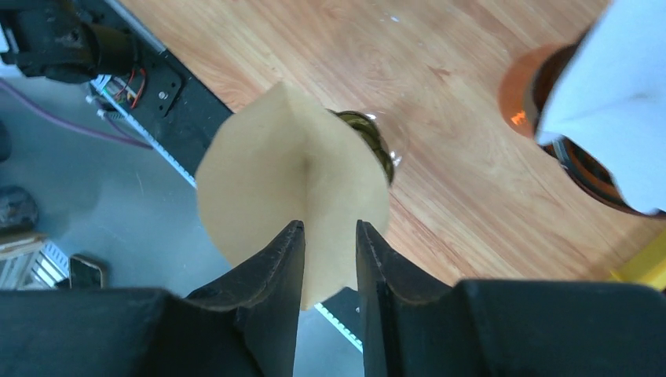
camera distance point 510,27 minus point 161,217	-21cm
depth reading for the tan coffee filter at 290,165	21cm
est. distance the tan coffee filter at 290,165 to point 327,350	39cm
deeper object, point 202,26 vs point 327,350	point 327,350
